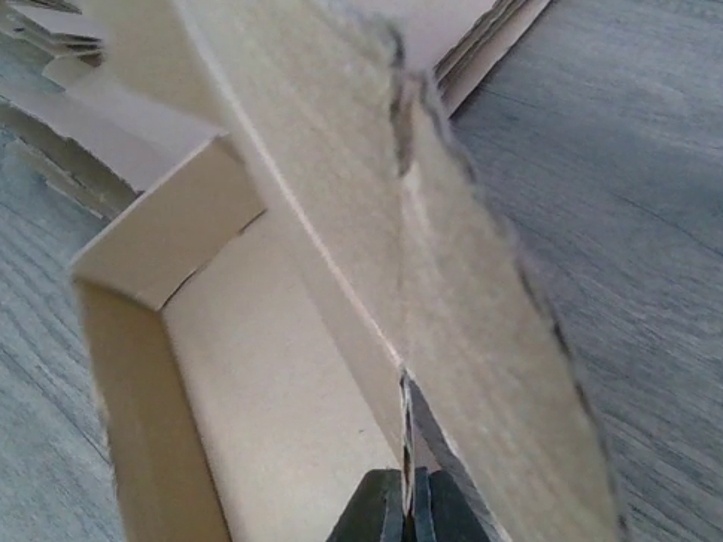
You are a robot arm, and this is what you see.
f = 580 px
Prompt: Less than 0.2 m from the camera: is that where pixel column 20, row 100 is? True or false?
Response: false

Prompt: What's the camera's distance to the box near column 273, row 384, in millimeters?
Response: The box near column 273, row 384 sits about 250 mm away.

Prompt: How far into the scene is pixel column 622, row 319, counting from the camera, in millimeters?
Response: Approximately 270 mm.

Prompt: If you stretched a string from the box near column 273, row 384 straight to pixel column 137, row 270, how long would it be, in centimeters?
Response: The distance is about 8.7 cm.

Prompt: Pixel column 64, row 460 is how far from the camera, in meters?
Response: 0.287 m from the camera.

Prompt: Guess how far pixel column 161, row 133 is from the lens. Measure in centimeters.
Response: Around 38.2 cm.

